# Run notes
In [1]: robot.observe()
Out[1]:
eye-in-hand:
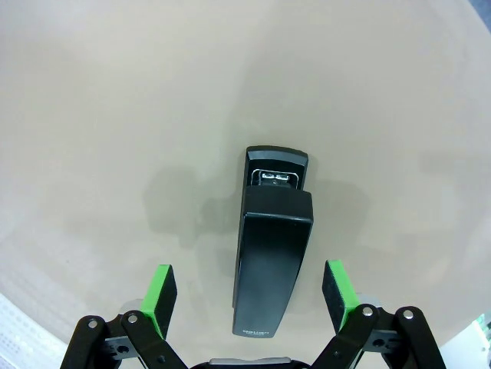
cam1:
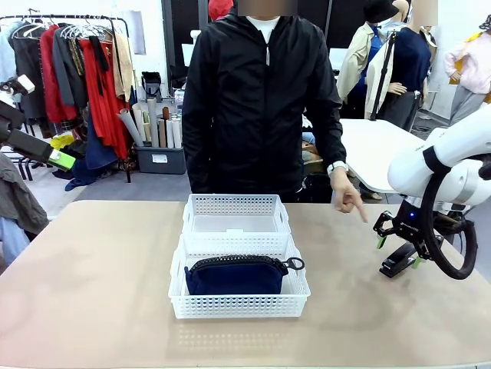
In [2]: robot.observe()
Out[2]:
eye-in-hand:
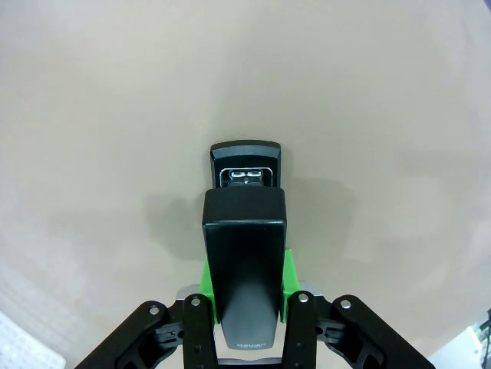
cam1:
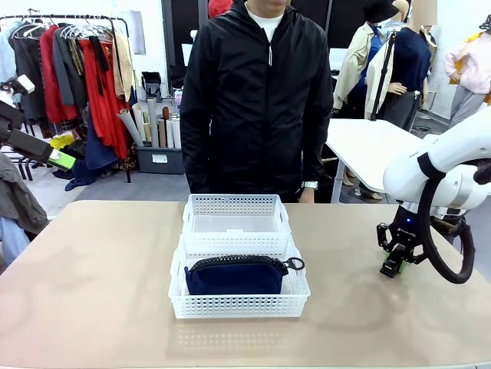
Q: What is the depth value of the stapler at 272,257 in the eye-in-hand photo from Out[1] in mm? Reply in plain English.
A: About 116 mm.
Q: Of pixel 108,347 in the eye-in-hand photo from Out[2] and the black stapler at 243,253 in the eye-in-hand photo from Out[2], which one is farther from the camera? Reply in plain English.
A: The black stapler at 243,253 in the eye-in-hand photo from Out[2].
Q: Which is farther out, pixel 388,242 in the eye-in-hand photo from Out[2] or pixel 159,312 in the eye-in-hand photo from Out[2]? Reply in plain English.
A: Farther: pixel 388,242 in the eye-in-hand photo from Out[2]
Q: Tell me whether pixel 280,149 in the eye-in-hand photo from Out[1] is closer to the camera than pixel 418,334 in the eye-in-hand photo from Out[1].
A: No.
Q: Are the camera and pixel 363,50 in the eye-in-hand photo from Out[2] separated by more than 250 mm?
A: No.
